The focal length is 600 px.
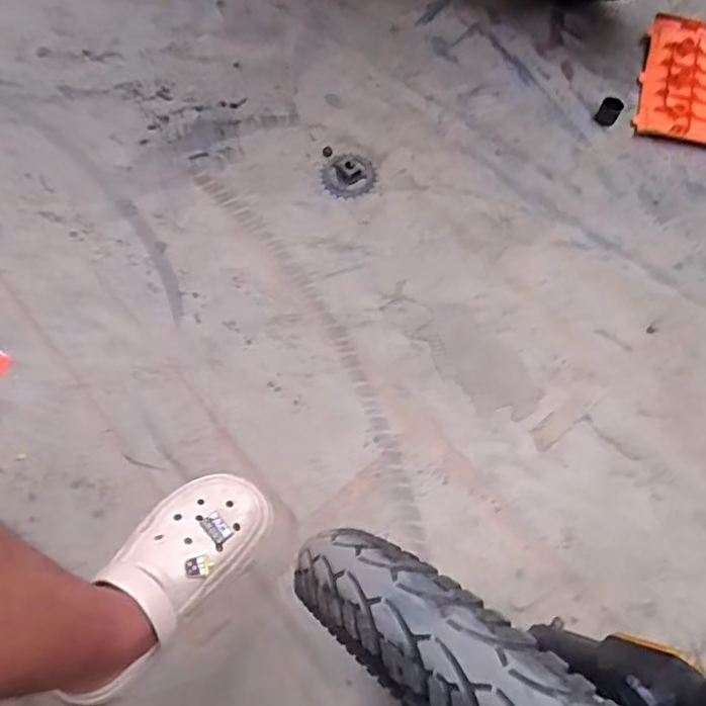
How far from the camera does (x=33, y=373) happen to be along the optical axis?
2.522ft

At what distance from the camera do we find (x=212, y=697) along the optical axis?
0.635 metres

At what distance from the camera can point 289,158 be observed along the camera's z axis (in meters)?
0.935

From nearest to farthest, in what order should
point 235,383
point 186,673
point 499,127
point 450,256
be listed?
point 186,673 < point 235,383 < point 450,256 < point 499,127

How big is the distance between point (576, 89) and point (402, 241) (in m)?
0.456

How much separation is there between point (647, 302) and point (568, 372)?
0.167 meters

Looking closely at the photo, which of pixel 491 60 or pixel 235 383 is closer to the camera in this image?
pixel 235 383

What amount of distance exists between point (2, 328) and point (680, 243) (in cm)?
95.8

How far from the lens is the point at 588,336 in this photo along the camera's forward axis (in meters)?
0.830

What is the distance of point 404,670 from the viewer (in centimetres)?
33.6

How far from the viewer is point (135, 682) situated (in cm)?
64.4

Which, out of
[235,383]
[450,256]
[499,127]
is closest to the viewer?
[235,383]

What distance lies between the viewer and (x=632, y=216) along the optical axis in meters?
0.916

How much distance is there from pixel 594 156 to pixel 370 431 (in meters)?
0.590

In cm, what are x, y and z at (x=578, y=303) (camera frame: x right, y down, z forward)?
(31.7, -6.9, 84.9)

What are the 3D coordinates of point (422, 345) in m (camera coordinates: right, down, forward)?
(0.094, -0.010, 0.817)

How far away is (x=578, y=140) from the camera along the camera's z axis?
986 mm

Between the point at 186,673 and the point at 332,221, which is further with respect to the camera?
the point at 332,221

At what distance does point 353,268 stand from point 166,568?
46.5 cm

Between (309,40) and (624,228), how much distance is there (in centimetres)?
62.8

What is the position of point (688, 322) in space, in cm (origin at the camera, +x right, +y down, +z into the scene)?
(46.8, -4.3, 84.1)

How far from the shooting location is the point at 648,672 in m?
0.370

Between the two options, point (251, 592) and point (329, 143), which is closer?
point (251, 592)
